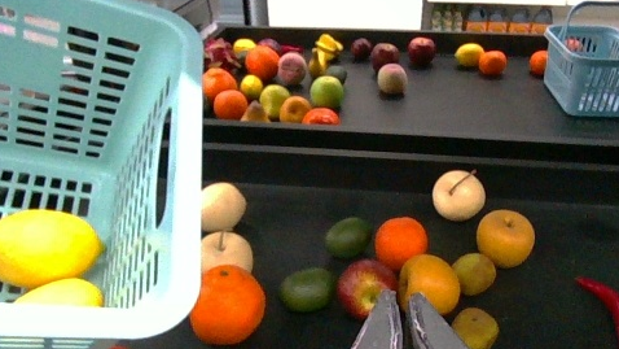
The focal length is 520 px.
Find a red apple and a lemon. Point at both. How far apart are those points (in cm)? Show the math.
Red apple: at (364, 278), depth ≈ 68.2 cm
Lemon: at (31, 247), depth ≈ 43.3 cm
Difference in the image plane ≈ 29.4 cm
Depth difference = 68.2 − 43.3 = 24.9 cm
Total distance = √(difference in the image plane² + depth difference²) = √(29.4² + 24.9²) = 38.5 cm
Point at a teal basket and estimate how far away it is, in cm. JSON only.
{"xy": [597, 64], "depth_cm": 129.4}
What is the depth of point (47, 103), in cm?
46.3
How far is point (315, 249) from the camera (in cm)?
84.3
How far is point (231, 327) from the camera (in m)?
0.628
